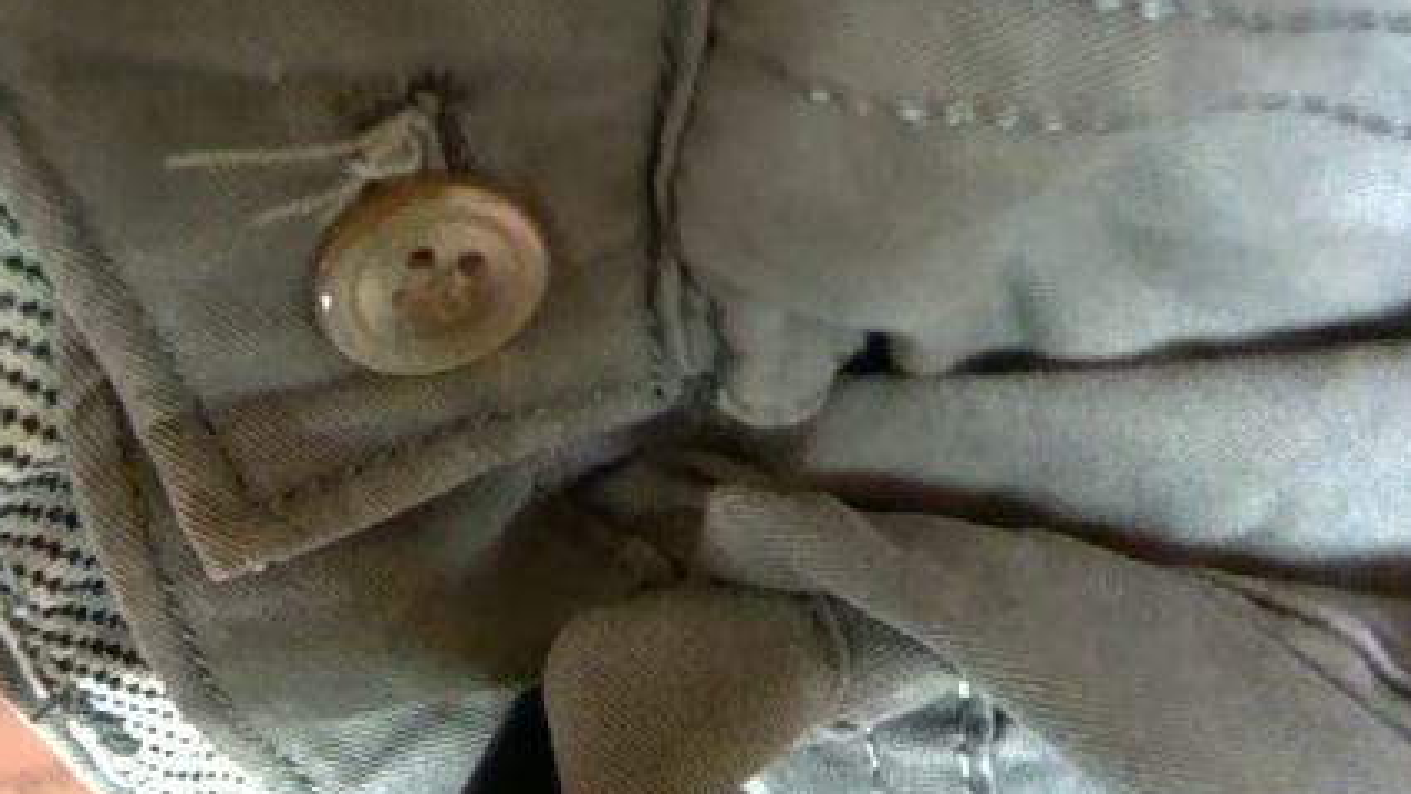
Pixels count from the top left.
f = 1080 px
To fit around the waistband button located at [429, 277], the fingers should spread 2.1 cm.
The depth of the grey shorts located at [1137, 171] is 9.7 cm.
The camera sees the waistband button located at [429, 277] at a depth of 9.9 cm.
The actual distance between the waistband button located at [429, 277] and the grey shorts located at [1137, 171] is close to 6.5 cm.
